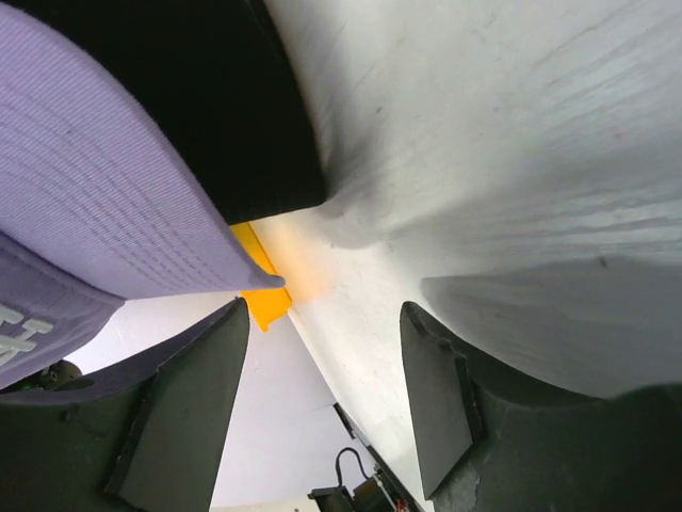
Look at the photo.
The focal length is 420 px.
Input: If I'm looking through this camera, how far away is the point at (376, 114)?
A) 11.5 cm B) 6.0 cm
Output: A) 11.5 cm
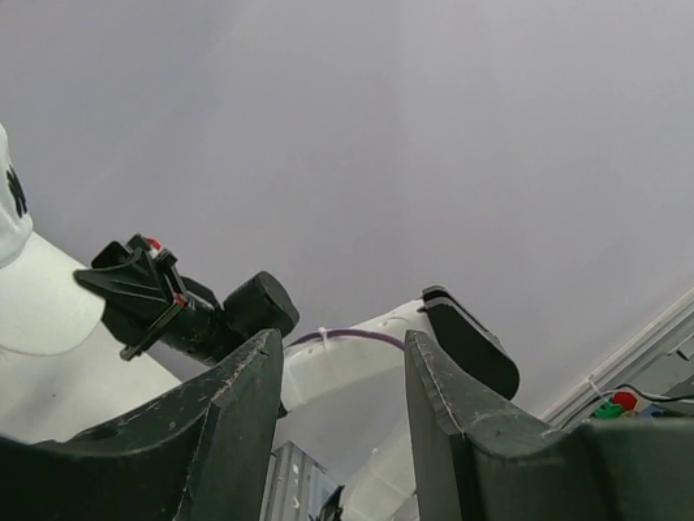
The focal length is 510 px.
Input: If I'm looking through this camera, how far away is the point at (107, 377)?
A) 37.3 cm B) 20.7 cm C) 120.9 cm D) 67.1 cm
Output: D) 67.1 cm
